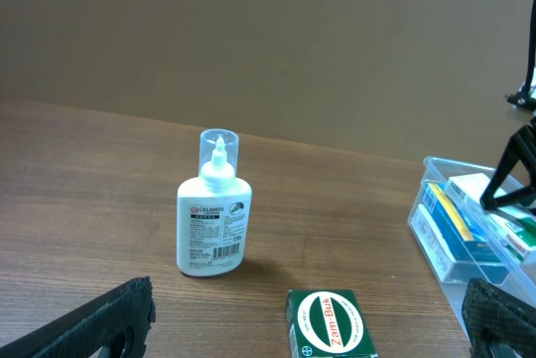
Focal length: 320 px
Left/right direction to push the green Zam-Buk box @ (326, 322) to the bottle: left.
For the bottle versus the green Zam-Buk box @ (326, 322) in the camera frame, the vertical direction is up.
